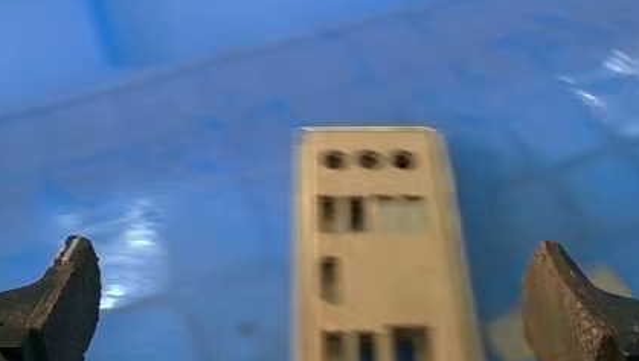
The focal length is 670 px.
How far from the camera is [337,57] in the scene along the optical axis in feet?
0.845

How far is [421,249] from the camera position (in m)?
0.183

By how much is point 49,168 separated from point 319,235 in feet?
0.333

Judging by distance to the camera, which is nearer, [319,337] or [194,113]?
[319,337]

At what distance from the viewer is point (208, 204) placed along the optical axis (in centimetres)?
21.3

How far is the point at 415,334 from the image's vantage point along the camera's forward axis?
16.6 centimetres

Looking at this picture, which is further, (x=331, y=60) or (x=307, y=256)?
(x=331, y=60)

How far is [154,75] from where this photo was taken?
0.252 metres

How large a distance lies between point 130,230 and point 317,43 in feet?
0.351

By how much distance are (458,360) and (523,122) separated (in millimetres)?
105

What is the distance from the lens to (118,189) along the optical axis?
0.216 metres

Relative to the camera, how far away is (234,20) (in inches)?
10.05

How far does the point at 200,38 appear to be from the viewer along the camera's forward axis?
0.255 m

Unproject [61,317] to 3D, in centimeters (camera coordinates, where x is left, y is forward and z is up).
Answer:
(5.0, 12.4, -2.6)

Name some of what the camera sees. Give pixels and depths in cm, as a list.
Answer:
- thin silver-grey punched metal plate (386, 323): 16.8 cm

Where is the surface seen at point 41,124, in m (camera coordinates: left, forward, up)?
(0.100, 0.235, 0.020)

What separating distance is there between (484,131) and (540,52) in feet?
0.162

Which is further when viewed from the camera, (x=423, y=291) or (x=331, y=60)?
(x=331, y=60)
